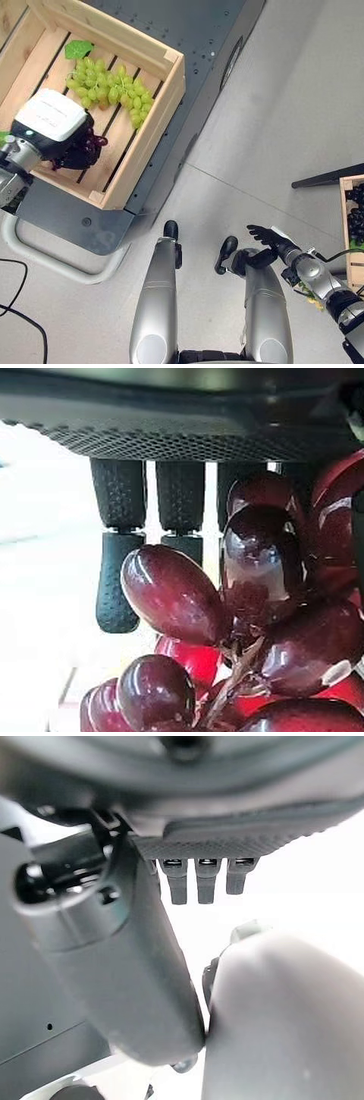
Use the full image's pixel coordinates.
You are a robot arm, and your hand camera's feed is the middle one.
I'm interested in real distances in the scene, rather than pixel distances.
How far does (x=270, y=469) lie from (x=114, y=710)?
0.07m

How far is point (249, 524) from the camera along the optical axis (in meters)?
0.09

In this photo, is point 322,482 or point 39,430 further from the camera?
point 322,482

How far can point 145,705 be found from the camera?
86 mm

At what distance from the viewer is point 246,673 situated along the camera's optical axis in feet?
0.30

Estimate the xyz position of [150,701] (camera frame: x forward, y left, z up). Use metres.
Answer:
(0.085, 0.007, -0.034)

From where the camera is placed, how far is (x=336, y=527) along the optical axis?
90 millimetres

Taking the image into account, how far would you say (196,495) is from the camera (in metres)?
0.14

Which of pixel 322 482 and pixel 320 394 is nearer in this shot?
pixel 320 394

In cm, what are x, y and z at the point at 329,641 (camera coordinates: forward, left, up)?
(8.5, -3.3, -2.1)

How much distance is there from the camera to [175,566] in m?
0.10

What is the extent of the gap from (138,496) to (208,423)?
0.07 metres

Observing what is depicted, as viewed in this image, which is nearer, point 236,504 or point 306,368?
point 306,368

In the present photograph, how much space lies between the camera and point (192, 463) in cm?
12.9

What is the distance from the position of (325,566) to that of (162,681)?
4.7 cm

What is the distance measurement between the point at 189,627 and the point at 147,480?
0.227 feet

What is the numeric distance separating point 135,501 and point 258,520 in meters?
0.05

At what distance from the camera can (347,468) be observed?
3.84 inches

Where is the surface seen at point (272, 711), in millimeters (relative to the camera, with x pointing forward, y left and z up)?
(86, -21, -37)

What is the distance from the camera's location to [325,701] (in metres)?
0.09
